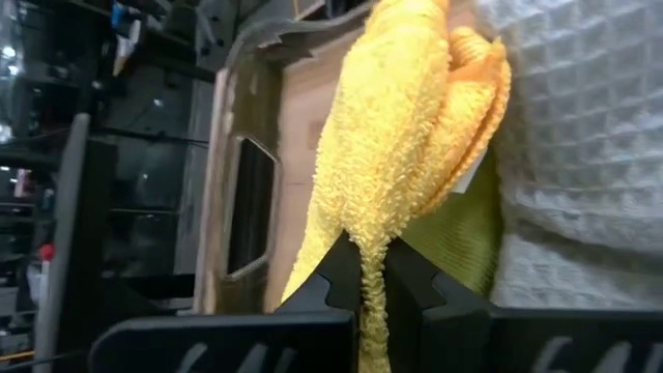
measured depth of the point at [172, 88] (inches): 123.3
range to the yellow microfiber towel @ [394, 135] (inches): 3.6
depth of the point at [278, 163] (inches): 12.7
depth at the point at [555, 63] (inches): 3.5
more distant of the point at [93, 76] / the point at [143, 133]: point at [143, 133]
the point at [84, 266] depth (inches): 21.1
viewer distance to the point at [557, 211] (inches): 4.0
